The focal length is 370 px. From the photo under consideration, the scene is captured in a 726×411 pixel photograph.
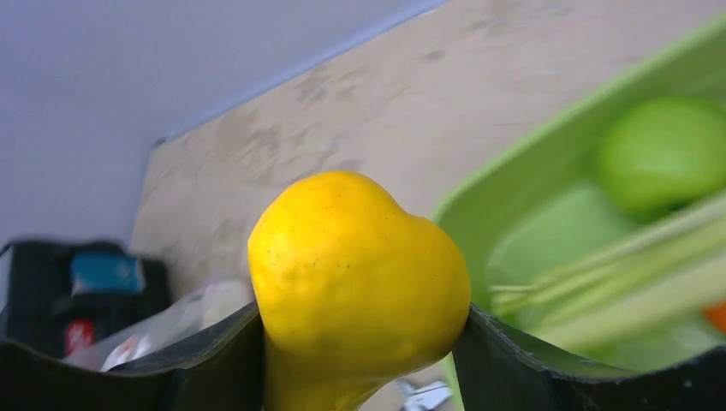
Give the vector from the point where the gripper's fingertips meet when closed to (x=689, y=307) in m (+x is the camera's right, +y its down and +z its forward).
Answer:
(0.158, 0.011, 0.032)

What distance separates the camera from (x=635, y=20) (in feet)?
1.017

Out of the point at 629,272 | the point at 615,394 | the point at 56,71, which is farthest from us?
the point at 56,71

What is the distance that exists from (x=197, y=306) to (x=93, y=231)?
475 mm

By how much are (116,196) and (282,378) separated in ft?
2.808

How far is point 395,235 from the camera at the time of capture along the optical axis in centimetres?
10.1

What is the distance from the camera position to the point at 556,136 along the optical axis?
0.251 meters

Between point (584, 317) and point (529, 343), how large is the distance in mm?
143

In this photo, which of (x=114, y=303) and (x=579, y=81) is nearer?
(x=579, y=81)

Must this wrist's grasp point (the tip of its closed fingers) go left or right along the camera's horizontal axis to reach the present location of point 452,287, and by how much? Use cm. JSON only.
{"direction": "right", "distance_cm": 2.6}

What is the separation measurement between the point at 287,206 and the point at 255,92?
23.54 inches

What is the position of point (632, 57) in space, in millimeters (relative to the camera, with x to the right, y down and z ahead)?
(217, -126, 304)

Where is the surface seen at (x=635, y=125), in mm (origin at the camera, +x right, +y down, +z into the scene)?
(162, -52, 223)

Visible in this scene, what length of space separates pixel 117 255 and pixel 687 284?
0.660 m

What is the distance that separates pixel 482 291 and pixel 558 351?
22.8 cm

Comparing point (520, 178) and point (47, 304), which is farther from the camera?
point (47, 304)

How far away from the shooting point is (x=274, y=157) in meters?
0.557

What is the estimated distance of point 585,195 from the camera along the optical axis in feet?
0.960

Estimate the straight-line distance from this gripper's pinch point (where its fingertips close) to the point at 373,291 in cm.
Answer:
5.2

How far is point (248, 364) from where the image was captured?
10.0cm

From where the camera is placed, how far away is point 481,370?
10.2 cm

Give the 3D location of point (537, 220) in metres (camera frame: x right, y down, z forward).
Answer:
(0.139, 0.008, 0.306)

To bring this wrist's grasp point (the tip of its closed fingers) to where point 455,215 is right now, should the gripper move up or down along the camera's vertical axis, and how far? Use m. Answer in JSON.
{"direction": "up", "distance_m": 0.032}

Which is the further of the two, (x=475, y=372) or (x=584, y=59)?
(x=584, y=59)

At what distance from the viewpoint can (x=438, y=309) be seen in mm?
101

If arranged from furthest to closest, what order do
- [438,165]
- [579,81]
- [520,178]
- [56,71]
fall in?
[56,71]
[438,165]
[579,81]
[520,178]

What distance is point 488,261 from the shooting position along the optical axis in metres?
0.315
